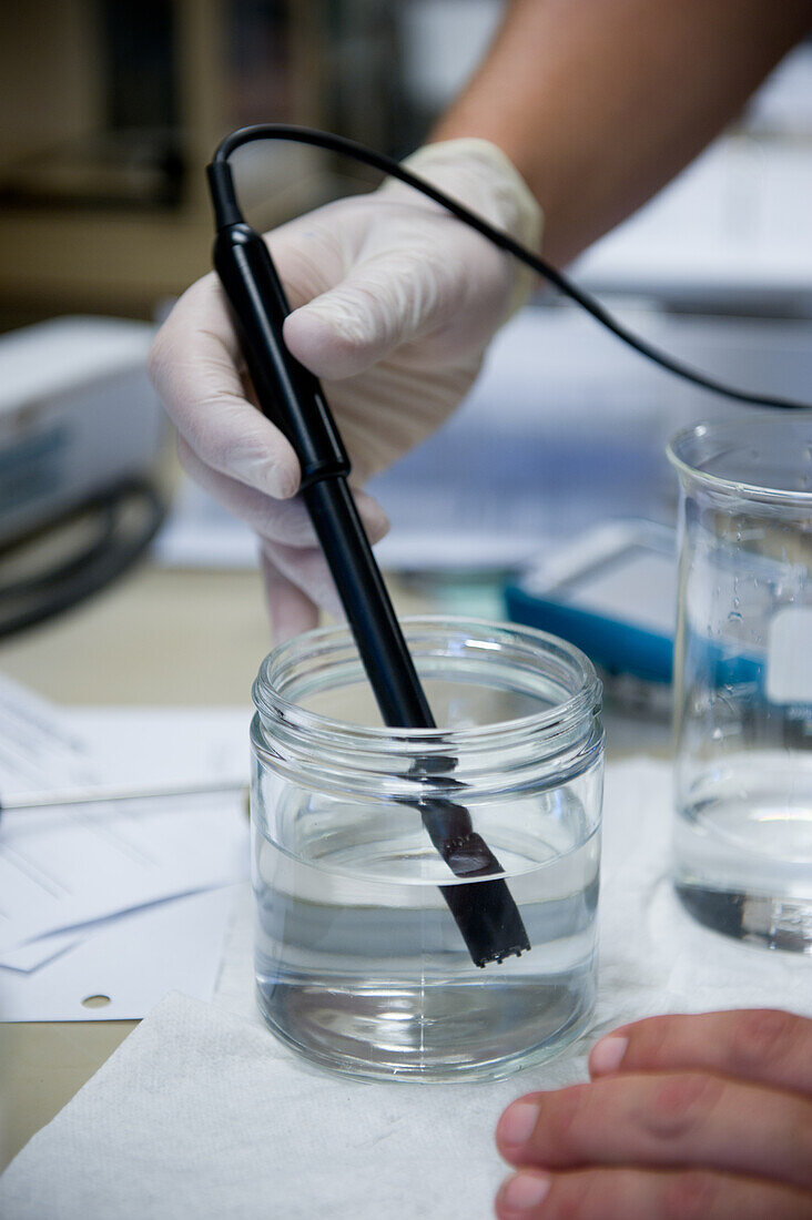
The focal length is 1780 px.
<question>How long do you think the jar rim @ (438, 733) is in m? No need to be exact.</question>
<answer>0.08 m.</answer>
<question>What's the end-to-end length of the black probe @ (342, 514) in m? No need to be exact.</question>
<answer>0.21 m.</answer>
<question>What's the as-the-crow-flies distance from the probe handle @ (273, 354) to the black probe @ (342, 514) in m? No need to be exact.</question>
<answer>0.04 m.</answer>
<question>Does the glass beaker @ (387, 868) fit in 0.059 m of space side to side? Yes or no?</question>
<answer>No.</answer>
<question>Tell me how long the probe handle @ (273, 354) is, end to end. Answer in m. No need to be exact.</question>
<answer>0.07 m.</answer>
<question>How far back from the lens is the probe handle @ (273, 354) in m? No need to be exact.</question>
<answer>0.44 m.</answer>
